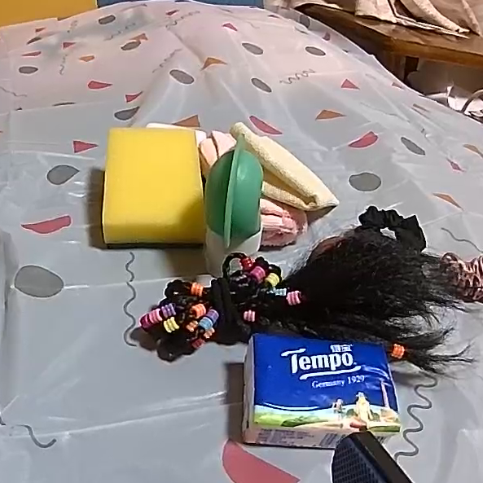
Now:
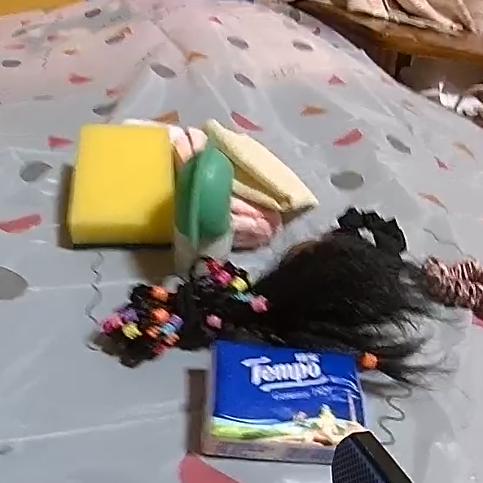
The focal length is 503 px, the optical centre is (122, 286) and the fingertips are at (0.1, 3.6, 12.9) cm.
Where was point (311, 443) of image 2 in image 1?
[348, 429]
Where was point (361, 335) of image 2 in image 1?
[389, 327]
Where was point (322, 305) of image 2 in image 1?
[353, 299]
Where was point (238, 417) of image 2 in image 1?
[279, 405]
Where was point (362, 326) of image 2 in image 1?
[390, 318]
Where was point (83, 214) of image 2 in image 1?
[115, 215]
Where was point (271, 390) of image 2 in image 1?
[309, 379]
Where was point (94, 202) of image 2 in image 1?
[125, 203]
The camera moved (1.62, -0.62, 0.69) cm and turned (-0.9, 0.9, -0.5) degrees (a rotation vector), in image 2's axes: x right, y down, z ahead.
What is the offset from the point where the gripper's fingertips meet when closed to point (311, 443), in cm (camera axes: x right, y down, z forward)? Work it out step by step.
Match in image 1: (348, 429)
Lens distortion: too large to triangulate
Depth ~ 20.0 cm
Right of the camera ~ 8.2 cm
Down from the camera ~ 6.8 cm
Offset = (right, down, depth) - fingertips = (8.2, 6.8, 20.0) - (0.1, 3.6, 12.9) = (8.1, 3.2, 7.1) cm
Between the fingers? no
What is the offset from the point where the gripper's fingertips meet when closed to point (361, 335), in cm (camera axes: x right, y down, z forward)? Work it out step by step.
Match in image 1: (389, 327)
Lens distortion: too large to triangulate
Depth ~ 23.8 cm
Right of the camera ~ 12.4 cm
Down from the camera ~ 2.5 cm
Offset = (right, down, depth) - fingertips = (12.4, 2.5, 23.8) - (0.1, 3.6, 12.9) = (12.3, -1.1, 10.9) cm
Between the fingers? no
